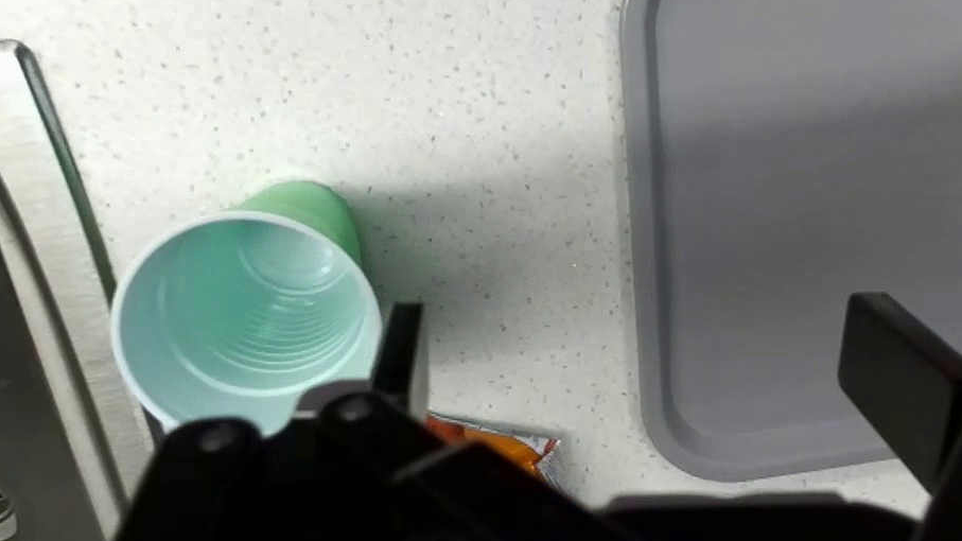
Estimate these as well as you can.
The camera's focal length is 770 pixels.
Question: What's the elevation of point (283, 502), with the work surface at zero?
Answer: Its height is 11.0 inches.

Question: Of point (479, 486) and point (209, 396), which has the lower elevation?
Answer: It's point (209, 396).

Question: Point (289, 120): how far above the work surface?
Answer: It's 0.0 inches up.

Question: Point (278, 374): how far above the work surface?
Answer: It's 2.9 inches up.

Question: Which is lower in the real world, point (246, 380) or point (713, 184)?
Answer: Point (713, 184) is lower.

